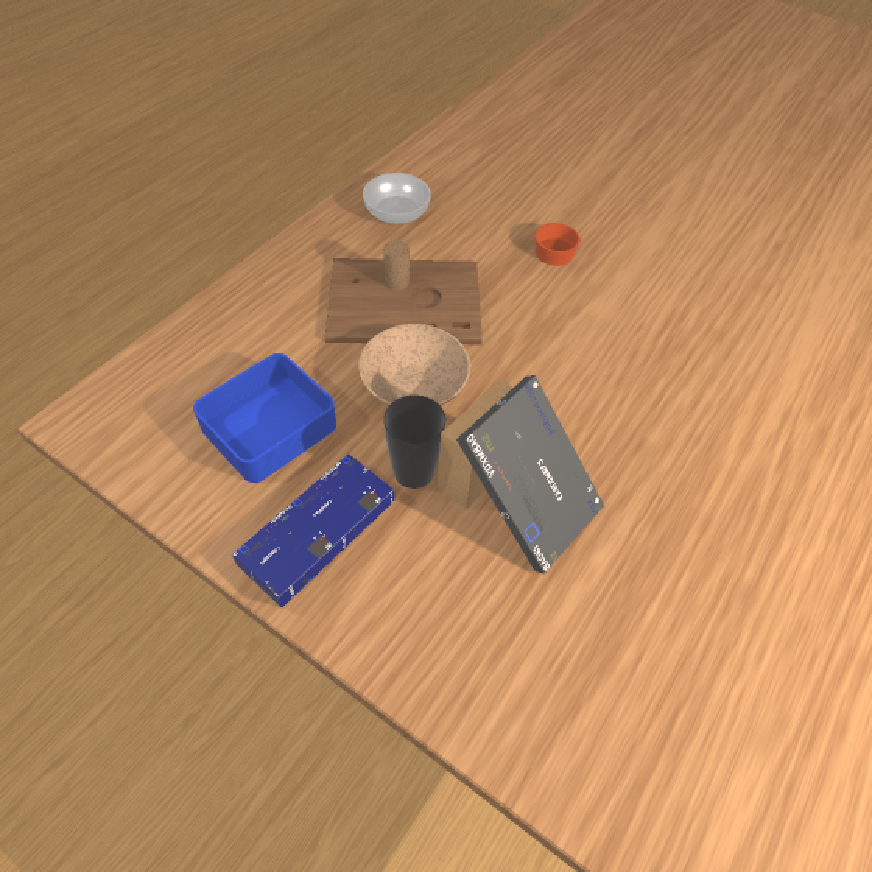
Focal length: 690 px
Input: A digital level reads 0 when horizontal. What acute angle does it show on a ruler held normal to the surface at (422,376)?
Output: 89°
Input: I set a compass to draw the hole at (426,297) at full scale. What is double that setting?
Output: 3.9 centimeters
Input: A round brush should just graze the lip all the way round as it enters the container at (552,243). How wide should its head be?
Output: 5.5 centimeters
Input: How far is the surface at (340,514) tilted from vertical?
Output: 90°
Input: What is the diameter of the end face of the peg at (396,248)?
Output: 3.2 centimeters
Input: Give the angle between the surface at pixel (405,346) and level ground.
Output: 44°
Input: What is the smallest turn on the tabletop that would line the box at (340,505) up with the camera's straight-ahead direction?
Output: 38°
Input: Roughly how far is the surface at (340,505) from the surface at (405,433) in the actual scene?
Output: 10.2 centimeters
